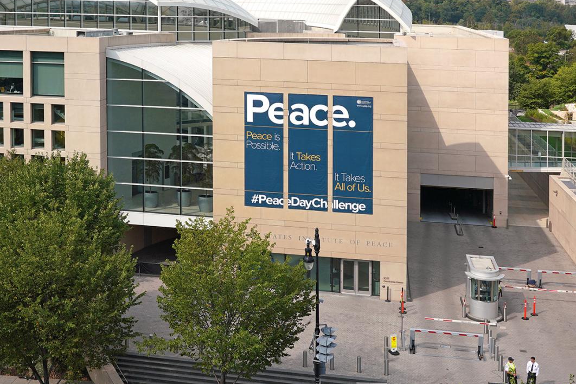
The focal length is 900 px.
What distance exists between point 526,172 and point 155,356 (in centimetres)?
3531

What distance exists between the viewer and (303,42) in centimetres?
4947

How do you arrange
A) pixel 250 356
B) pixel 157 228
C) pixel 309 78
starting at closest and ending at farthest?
pixel 250 356 < pixel 309 78 < pixel 157 228

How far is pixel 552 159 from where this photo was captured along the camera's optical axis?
60.1 m

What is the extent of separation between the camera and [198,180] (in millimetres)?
44531

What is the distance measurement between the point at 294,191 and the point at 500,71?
735 inches

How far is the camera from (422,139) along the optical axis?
5519 centimetres

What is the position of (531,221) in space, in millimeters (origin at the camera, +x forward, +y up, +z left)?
(58184, -1827, -15420)

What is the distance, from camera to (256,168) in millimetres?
41819

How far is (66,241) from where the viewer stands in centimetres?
2923

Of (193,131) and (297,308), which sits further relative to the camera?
(193,131)

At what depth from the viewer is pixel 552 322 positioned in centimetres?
3866

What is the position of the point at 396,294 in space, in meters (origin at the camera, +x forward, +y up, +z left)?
(41.43, -4.65, -4.91)

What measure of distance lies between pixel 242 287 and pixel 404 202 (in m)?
14.7

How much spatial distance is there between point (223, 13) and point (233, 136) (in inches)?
865

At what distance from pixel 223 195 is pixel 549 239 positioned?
21.3 m

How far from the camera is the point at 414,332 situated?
35.5 meters

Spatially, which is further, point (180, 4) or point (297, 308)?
point (180, 4)

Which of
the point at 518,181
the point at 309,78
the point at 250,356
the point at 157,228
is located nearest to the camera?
the point at 250,356

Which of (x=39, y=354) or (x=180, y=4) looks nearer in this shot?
(x=39, y=354)

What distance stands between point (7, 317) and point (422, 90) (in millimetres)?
33309

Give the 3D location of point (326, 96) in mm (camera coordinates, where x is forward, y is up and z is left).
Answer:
(40610, 4300, -1720)

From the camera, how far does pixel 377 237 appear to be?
41049mm
